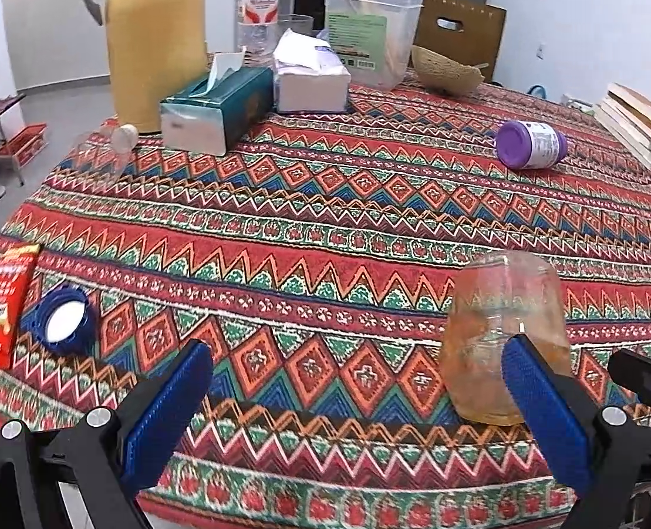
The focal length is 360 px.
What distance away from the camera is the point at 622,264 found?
30.2 centimetres

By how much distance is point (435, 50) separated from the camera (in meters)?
1.044

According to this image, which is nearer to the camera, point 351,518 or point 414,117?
point 351,518

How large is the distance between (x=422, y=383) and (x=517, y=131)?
0.335 metres

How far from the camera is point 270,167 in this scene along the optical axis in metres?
0.368

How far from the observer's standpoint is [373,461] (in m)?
0.181

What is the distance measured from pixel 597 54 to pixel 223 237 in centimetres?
169.7

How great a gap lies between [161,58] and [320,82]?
21.1cm

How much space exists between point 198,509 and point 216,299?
0.476 feet

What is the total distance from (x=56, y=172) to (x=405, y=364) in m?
0.444

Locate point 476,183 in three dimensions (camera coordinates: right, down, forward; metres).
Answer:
(0.172, -0.092, 0.380)

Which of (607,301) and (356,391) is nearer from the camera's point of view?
(356,391)

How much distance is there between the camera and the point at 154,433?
0.076 metres

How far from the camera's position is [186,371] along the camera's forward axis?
0.099 m

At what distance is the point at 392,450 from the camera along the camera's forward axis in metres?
0.187

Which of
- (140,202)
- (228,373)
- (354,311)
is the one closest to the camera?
(228,373)

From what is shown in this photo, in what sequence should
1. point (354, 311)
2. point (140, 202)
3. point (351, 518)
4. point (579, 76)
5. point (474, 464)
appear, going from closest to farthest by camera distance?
point (351, 518) → point (474, 464) → point (354, 311) → point (140, 202) → point (579, 76)

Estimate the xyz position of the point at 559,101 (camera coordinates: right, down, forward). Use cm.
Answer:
(116.2, -80.7, 139.4)

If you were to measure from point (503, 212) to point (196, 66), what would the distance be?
41.3cm

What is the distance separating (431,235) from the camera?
1.027 feet

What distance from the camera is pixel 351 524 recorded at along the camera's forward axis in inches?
6.13

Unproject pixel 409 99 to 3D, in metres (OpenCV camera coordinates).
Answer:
(0.136, -0.272, 0.542)

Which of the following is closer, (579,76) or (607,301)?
(607,301)
